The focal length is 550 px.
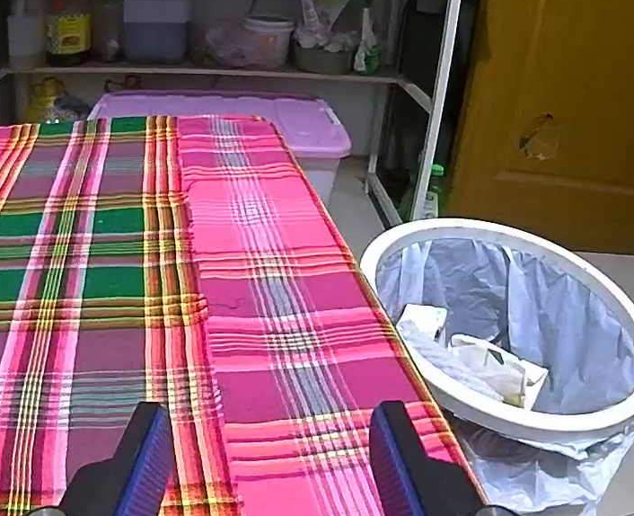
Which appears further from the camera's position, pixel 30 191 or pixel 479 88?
pixel 479 88

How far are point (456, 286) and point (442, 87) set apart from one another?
693 mm

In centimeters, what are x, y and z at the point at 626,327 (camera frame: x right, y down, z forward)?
(25.9, 5.6, 40.7)

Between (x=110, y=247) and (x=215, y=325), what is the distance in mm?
108

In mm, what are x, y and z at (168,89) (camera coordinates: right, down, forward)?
(-361, -418, 1285)

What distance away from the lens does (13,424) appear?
21.3cm

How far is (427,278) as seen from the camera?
1.623 feet

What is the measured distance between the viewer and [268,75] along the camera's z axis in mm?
1270

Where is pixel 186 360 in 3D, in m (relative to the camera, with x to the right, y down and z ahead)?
(-0.065, 0.051, 0.267)

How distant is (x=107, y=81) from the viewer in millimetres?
1295

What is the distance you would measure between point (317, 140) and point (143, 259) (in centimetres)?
79.1

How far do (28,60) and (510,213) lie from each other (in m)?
1.296

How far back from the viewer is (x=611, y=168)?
4.552 feet

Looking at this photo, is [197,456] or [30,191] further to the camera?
[30,191]

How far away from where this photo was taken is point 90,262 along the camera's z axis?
328mm

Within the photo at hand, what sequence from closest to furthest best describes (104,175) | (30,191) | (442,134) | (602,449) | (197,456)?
(197,456) < (602,449) < (30,191) < (104,175) < (442,134)

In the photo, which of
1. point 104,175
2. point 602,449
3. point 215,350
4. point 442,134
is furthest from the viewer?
point 442,134

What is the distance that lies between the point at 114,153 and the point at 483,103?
3.281ft

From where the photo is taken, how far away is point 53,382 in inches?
9.42

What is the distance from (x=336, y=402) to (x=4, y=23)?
1.349 m

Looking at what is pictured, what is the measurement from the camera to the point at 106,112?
1112 millimetres

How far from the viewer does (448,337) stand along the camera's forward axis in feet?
1.773

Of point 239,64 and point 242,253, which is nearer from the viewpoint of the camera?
point 242,253
